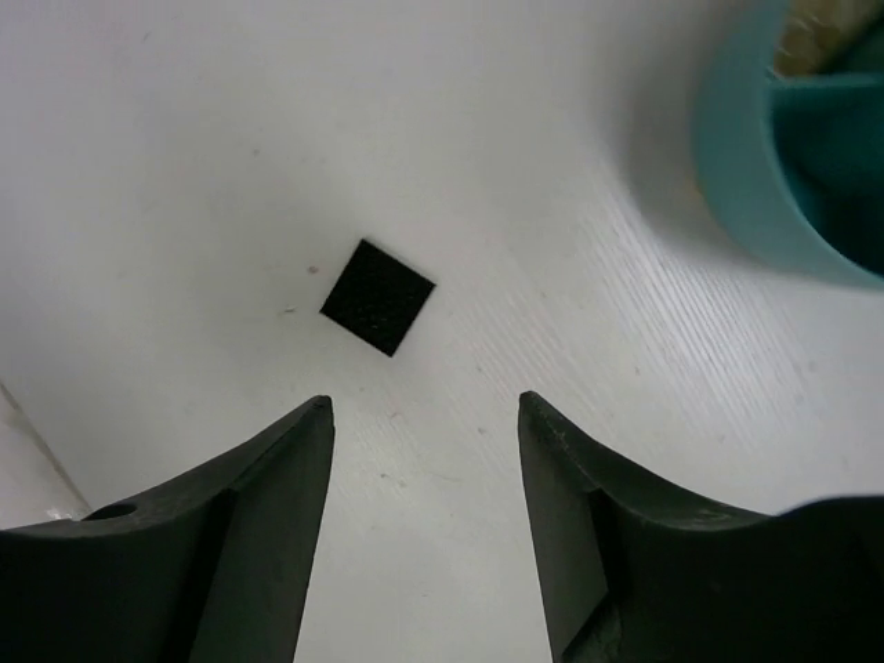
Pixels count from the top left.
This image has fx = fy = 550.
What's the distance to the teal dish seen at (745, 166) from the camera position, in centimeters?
About 20.1cm from the camera.
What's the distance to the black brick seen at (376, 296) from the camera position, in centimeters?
About 29.9cm from the camera.
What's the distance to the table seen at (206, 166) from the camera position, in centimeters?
About 30.0cm from the camera.
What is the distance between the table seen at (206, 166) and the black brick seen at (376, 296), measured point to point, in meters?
Just about 0.119m.
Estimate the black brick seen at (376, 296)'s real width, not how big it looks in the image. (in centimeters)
My estimate is 4.7cm.
